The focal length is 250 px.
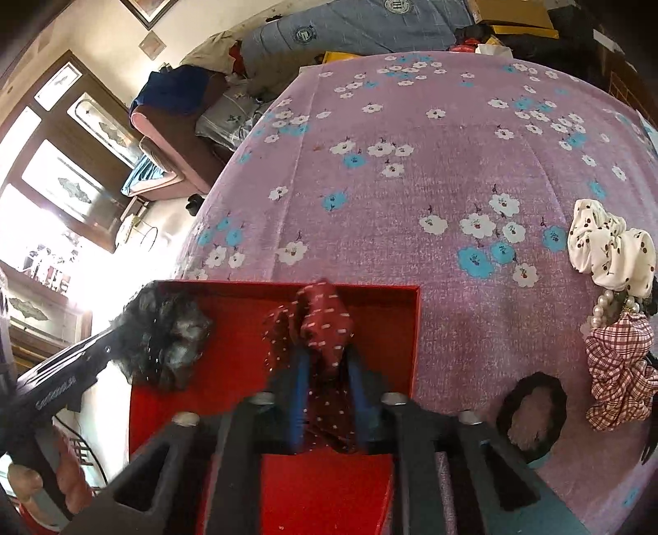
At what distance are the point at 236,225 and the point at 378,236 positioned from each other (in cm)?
14.9

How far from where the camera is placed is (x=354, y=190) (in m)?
0.211

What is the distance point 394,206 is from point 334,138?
0.418 feet

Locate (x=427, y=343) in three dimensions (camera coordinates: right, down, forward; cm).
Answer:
(6.3, 3.7, 14.5)

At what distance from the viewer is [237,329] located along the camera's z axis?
18.9 centimetres

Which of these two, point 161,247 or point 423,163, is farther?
point 161,247

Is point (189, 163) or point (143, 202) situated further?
point (143, 202)

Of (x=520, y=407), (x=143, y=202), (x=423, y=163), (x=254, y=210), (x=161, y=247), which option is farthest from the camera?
(x=143, y=202)

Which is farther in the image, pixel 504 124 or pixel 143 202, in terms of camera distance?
pixel 143 202

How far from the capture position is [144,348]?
6.41 inches

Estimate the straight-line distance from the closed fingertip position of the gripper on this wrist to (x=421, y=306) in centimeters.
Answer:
7.0

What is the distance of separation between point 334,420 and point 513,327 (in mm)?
122

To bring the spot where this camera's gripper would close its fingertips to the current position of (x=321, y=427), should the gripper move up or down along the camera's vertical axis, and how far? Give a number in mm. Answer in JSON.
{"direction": "down", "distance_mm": 34}

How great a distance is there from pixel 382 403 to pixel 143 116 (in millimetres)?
1657

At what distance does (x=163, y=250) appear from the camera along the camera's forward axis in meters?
1.752

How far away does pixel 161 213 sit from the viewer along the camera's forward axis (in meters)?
2.037

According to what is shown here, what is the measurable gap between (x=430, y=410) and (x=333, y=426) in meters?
0.062

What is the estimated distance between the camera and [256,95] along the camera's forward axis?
1175 mm

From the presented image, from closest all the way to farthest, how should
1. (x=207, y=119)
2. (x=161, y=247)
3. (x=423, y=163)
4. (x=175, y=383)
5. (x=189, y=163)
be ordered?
(x=175, y=383)
(x=423, y=163)
(x=207, y=119)
(x=189, y=163)
(x=161, y=247)

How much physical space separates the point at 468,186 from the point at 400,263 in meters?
0.092

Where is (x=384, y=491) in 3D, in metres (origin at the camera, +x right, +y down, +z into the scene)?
(0.036, 0.126, 0.113)

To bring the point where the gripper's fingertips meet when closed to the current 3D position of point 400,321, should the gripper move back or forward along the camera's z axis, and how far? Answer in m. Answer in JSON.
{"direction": "forward", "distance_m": 0.020}

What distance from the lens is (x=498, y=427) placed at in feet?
0.344

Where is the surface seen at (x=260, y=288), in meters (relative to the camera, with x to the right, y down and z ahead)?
(-0.043, 0.003, 0.166)

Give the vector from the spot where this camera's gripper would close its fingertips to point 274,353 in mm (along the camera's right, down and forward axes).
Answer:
(-31, 5, 16)

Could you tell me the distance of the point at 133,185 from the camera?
70.94 inches

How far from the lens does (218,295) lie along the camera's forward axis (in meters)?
0.201
